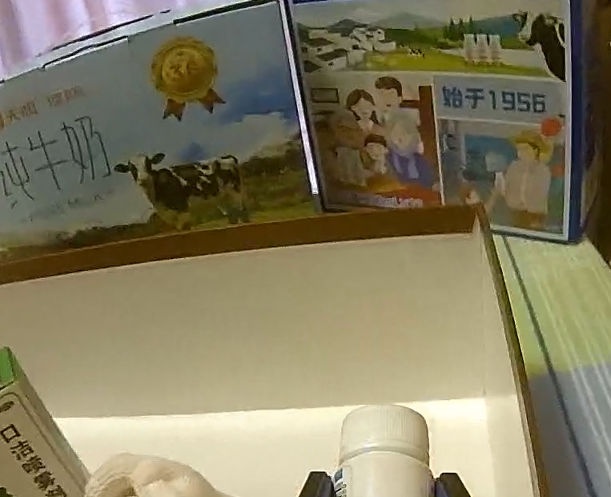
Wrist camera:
What's the camera depth reading for the spot at x=203, y=96?

413mm

Which object has the greater depth, the spot at x=29, y=276 or the spot at x=226, y=208?

the spot at x=226, y=208

Is the spot at x=311, y=107 in excess of 900mm from the lens? Write 1 for yes and 0 for no.

0

I want the one farther from the camera, the spot at x=195, y=17 or the spot at x=54, y=12.

the spot at x=54, y=12

What's the distance between the spot at x=226, y=208 and the spot at x=391, y=297?

210mm

Please report the distance between the lens and the spot at x=391, y=297.

279mm

